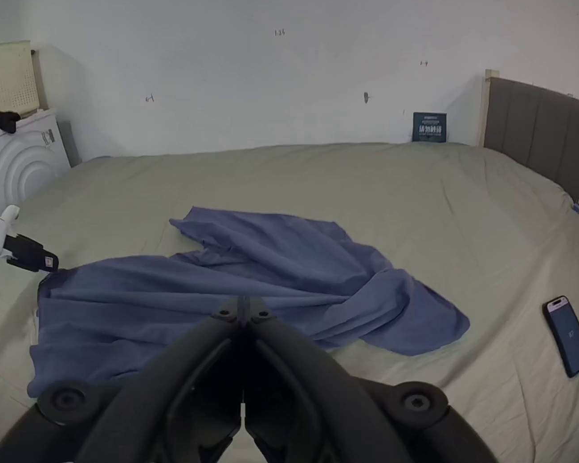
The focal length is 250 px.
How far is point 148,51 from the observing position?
0.802 metres

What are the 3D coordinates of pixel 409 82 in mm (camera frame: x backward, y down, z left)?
(-874, -594, -535)

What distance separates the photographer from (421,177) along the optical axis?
66.6 cm

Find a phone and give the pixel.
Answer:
(567, 336)

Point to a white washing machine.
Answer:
(23, 156)

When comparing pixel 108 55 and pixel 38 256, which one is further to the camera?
pixel 108 55

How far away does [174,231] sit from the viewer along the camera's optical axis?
1.672 ft

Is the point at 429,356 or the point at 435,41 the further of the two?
the point at 435,41

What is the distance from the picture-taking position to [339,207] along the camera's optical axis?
1.863ft

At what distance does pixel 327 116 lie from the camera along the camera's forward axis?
97.9 centimetres

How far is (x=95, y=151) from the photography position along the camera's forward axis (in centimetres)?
109.6

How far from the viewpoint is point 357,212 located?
0.548 meters

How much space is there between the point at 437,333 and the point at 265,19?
43.04 inches

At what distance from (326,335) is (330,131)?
2.991 feet

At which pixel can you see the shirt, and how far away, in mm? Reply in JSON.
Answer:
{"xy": [235, 261], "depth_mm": 415}

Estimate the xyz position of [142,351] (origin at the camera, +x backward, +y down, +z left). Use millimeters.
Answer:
(-275, 166, 182)

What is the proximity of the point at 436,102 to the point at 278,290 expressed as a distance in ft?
3.547

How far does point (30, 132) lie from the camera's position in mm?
700

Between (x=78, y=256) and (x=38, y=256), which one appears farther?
(x=78, y=256)

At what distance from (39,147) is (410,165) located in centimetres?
164.0
